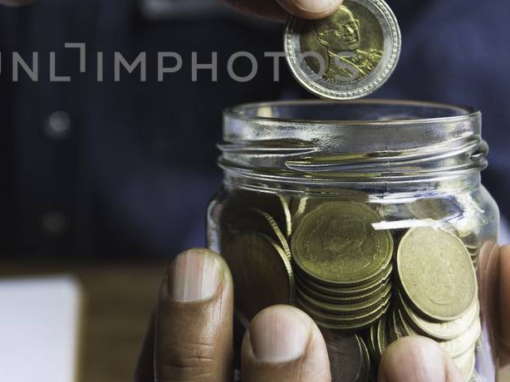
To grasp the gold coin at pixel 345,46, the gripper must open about 0.028 metres.
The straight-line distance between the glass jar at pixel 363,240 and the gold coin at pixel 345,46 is 0.051 metres.
